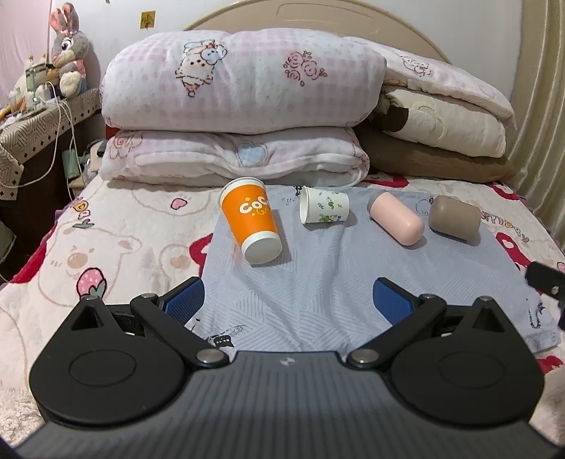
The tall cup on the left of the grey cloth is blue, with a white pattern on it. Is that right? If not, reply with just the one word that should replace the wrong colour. Orange
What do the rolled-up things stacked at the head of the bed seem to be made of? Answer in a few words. Soft padded fabric
Give the depth of the brown cup near (455, 218) relative to the camera. Measure in cm. Round it. Reply in plain English. The brown cup near (455, 218) sits about 45 cm away.
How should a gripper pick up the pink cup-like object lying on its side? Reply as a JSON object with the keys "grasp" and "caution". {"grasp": "close the fingers gently across its sides, around the middle", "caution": "it is lying on its side and may roll if nudged"}
